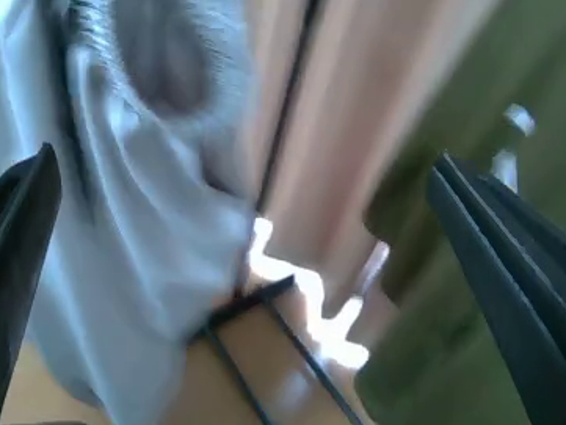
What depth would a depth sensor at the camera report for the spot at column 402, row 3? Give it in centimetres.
72.7 cm
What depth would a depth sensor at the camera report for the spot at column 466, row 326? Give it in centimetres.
43.7 cm
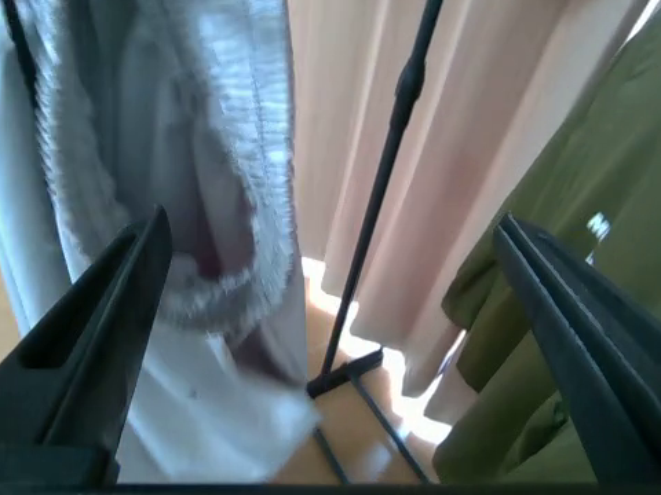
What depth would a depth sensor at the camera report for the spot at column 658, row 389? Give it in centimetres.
8.6 cm
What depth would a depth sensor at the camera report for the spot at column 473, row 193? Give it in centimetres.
79.0 cm
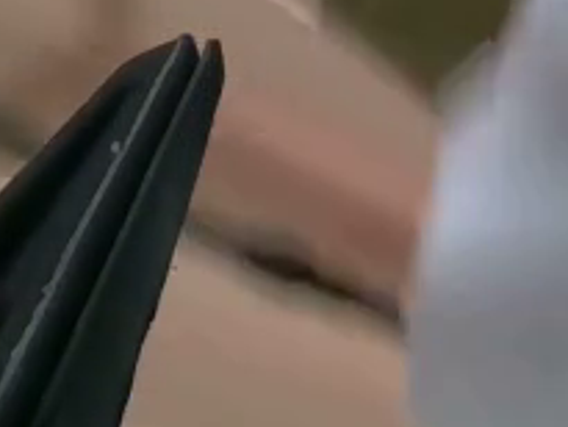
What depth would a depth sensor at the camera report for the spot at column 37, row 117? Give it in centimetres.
70.6 cm
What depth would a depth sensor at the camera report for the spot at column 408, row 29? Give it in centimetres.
66.6 cm
